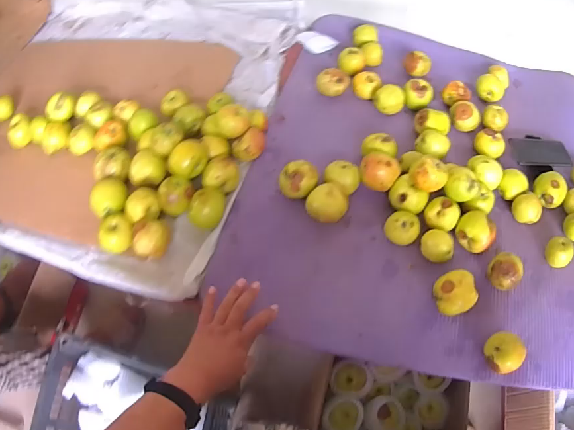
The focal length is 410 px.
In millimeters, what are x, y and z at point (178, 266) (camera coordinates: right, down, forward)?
(-175, 82, 634)

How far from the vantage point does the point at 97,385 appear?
713 millimetres

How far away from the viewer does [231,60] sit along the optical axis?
90.4cm

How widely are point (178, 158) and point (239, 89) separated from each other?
268 mm

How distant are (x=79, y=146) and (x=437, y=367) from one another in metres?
0.745

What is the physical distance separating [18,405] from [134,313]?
0.490 meters

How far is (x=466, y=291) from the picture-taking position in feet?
1.785

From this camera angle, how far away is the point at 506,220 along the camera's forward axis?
2.217 ft

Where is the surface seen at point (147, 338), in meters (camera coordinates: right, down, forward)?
(-0.355, 0.307, 0.949)

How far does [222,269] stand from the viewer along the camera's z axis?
62.5cm

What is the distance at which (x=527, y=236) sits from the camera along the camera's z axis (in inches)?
25.60

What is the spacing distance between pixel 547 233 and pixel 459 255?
20.7 centimetres

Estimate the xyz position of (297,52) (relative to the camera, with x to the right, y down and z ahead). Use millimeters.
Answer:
(20, -385, 912)

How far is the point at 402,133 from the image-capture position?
2.555 ft

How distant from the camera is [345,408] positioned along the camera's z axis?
673 mm

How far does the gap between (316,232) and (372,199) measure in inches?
4.45

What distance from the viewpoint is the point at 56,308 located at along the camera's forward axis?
32.45 inches
